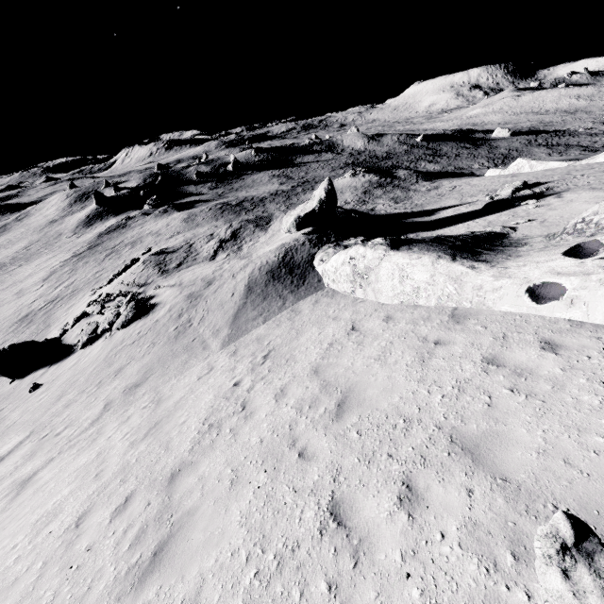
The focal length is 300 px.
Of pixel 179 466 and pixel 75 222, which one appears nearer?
pixel 179 466

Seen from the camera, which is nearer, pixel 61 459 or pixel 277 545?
pixel 277 545

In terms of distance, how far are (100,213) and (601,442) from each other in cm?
7975

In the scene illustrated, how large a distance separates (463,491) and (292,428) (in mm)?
3461

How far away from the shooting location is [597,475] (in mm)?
3594

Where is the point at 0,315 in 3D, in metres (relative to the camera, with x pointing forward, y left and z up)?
(35.41, 35.35, -1.60)

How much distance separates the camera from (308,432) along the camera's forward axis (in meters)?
6.23

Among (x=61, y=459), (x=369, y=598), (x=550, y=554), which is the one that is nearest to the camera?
(x=550, y=554)

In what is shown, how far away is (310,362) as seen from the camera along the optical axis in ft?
29.2

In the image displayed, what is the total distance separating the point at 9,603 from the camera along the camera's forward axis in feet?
17.5

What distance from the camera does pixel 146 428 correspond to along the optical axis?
911 centimetres

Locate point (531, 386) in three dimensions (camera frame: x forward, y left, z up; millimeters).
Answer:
(5156, -3924, -1442)

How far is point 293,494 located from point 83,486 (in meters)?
6.23

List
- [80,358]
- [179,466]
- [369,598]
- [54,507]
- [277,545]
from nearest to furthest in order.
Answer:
1. [369,598]
2. [277,545]
3. [179,466]
4. [54,507]
5. [80,358]

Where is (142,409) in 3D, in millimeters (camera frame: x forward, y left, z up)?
(10484, 5521, -3719)

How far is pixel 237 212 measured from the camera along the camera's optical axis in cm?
4641

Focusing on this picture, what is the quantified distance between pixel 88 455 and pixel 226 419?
4.84 m

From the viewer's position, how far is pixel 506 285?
7.77 m

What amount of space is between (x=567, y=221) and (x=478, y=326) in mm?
9314

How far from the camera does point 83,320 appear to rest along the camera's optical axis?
2162cm

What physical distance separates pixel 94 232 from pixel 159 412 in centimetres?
6064

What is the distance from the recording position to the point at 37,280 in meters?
42.3

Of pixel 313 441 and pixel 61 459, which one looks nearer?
pixel 313 441
